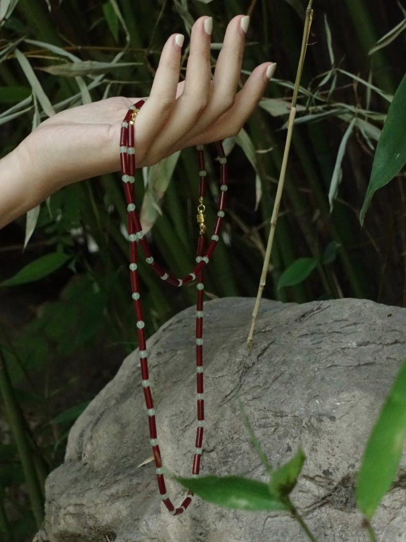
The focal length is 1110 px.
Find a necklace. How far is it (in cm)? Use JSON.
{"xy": [175, 282], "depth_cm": 80.9}
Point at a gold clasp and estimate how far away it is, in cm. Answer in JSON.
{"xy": [201, 216], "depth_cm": 81.5}
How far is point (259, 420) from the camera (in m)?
0.793
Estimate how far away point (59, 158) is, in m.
0.771
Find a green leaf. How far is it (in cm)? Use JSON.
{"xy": [234, 492], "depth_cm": 58.1}
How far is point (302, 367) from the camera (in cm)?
80.8
